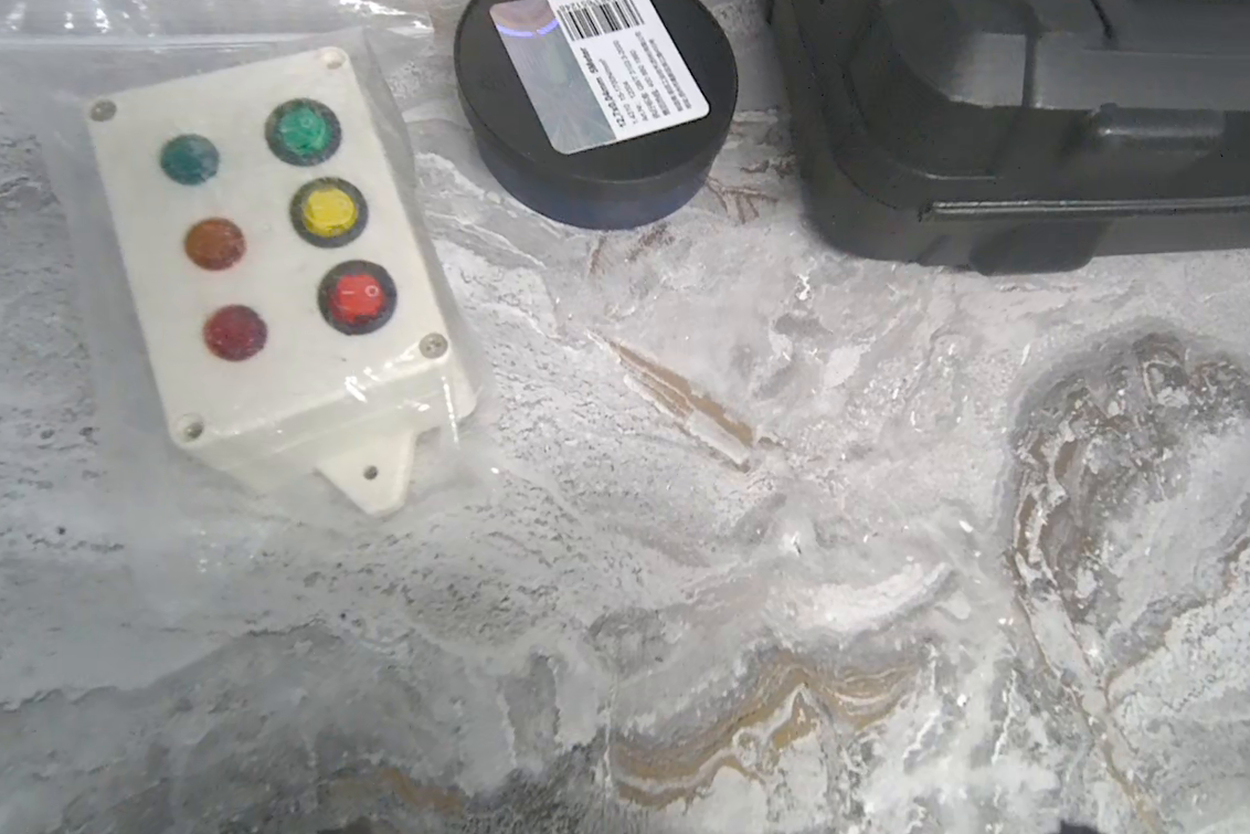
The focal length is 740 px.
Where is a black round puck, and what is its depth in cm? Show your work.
Position in the image: (597, 77)
Endpoints: (461, 91), (737, 91)
Span in the image = 737 - 461 = 276 px
Actual span ≈ 7.9 cm
Depth = focal length · actual span / span in the image = 740 · 7.9 / 276 = 21.2 cm
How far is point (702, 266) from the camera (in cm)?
22.6
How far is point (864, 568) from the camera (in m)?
0.202
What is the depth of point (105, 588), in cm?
16.9
